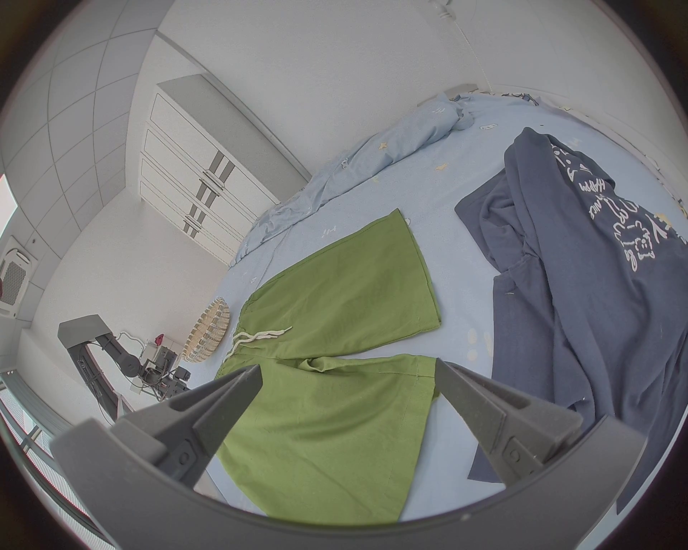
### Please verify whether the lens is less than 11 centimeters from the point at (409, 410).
no

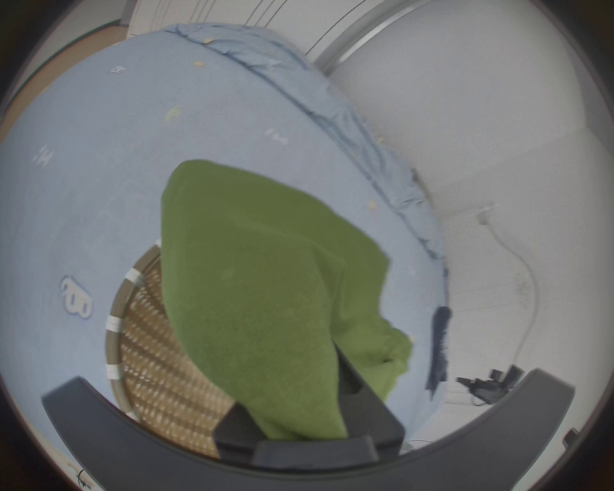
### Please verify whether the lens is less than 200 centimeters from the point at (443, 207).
yes

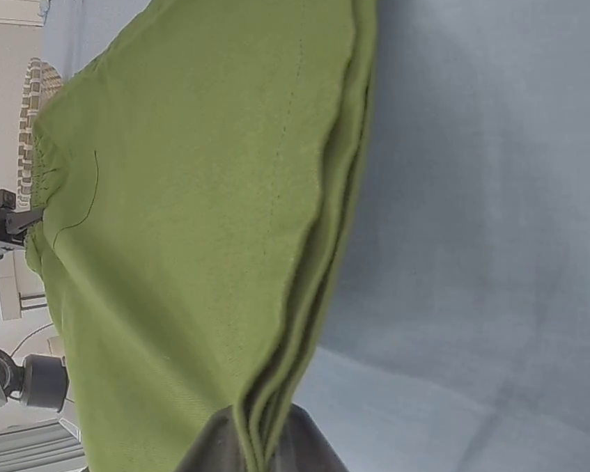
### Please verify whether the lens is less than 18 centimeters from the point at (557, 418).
yes

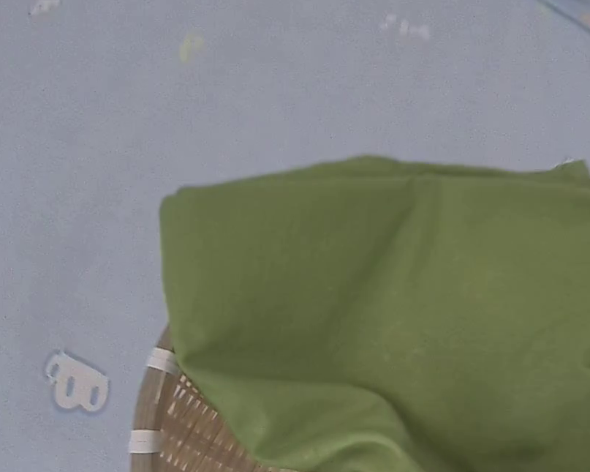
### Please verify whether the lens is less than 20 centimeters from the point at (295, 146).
no

